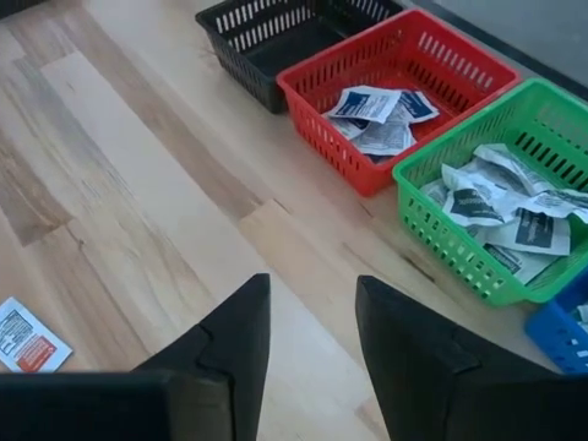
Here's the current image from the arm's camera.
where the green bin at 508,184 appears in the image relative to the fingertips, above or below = above
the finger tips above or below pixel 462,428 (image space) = above
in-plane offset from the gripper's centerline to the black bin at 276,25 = 11 millimetres left / 100 millimetres up
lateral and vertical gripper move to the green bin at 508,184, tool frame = 160 millimetres right / 21 millimetres down
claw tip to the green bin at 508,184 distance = 246 millimetres
